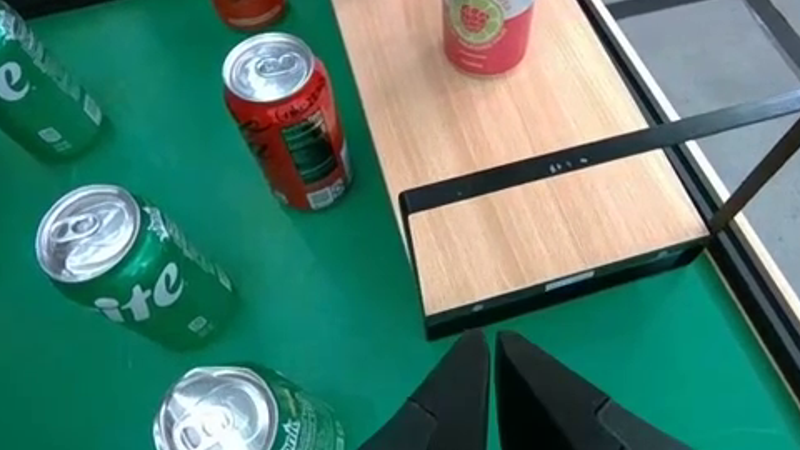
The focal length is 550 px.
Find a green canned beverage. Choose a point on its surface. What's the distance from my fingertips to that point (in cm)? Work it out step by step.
Where the fingertips would meet: at (501, 357), depth ~ 10.9 cm
Green canned beverage: at (120, 260), depth ~ 27.1 cm
Forward = object depth - fingertip depth = 27.1 - 10.9 = 16.2 cm
Right of the fingertips ~ -17.5 cm
Down from the fingertips ~ -2.1 cm
Distance = sqrt(forward**2 + right**2 + down**2) = sqrt(16.2**2 + (-17.5)**2 + (-2.1)**2) = 23.9 cm
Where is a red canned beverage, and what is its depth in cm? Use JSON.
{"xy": [275, 77], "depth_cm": 31.9}
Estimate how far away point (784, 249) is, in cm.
129.0
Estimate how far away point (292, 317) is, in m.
0.383
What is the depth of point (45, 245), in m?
0.271
